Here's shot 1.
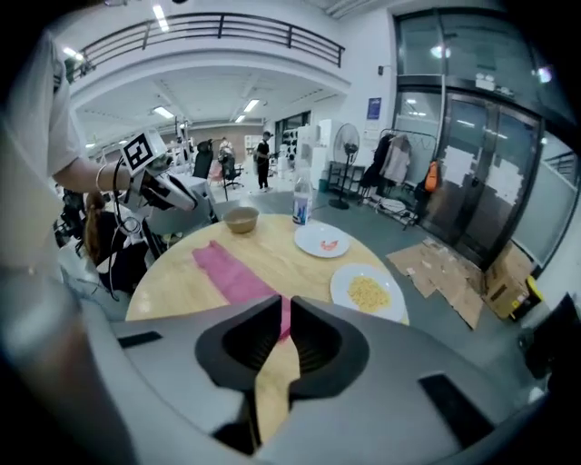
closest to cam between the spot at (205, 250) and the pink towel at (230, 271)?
the pink towel at (230, 271)
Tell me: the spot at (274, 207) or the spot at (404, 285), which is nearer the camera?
the spot at (404, 285)
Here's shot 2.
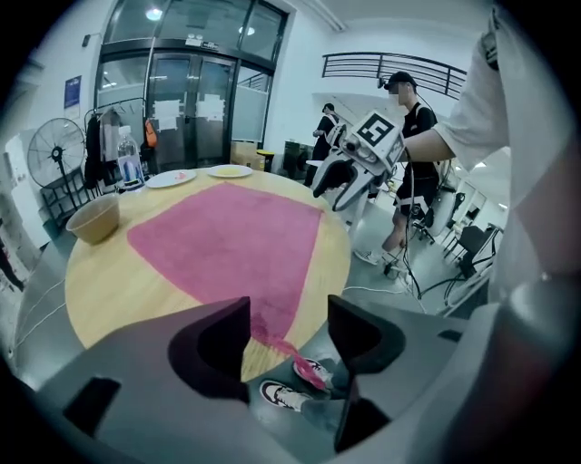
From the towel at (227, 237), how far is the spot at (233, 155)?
308.0 centimetres
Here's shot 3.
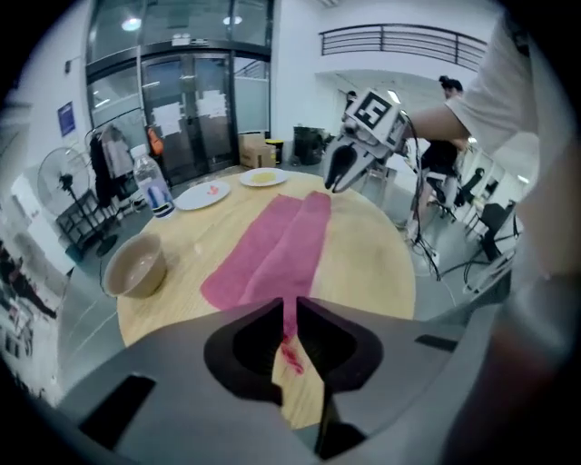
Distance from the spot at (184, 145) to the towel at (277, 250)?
309.3 centimetres
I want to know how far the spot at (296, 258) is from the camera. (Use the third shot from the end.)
31.7 centimetres
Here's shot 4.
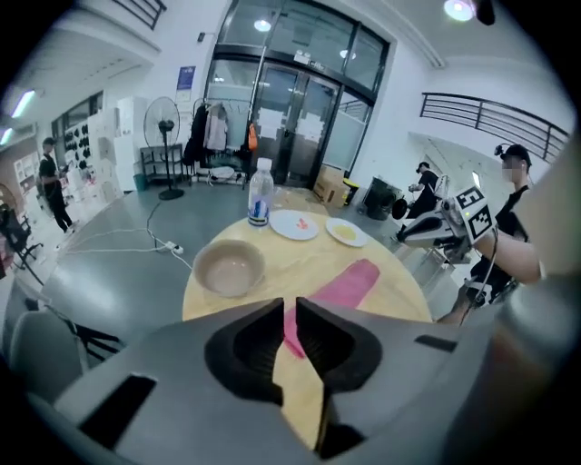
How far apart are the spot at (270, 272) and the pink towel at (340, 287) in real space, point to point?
15.3 centimetres
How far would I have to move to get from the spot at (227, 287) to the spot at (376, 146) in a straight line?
388.4 centimetres
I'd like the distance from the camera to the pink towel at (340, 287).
27.5 centimetres
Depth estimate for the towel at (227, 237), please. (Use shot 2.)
18.8 centimetres
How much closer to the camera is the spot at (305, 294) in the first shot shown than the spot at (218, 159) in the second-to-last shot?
232.9 centimetres
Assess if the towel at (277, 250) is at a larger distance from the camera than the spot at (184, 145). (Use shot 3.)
nope
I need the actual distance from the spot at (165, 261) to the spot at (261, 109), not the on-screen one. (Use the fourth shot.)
288.2 centimetres
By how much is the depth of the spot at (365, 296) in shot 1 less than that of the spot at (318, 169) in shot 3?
261.2 centimetres
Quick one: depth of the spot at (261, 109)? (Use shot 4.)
209.2 centimetres
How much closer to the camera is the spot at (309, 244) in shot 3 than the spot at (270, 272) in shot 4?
5.0 centimetres
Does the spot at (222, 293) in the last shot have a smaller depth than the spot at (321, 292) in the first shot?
yep
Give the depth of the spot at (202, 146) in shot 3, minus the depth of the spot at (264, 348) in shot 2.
210.6 centimetres
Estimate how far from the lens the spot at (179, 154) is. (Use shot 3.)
197.5 centimetres
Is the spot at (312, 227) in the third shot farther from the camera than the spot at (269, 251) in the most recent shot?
nope
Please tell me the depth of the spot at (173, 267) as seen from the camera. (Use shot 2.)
13.0 centimetres
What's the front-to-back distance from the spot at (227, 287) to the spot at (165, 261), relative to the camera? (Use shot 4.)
70.7 centimetres
